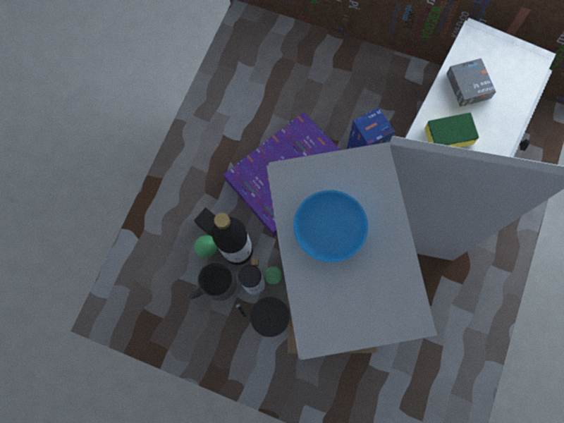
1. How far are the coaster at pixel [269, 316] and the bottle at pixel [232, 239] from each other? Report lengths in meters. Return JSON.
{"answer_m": 0.27}
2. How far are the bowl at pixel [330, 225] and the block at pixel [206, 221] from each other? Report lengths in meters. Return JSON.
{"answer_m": 0.64}
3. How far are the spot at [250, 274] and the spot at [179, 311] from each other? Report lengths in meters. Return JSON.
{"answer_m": 0.24}
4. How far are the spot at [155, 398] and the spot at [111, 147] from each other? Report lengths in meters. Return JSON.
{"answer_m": 1.15}
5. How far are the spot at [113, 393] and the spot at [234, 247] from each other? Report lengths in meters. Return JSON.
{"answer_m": 1.35}
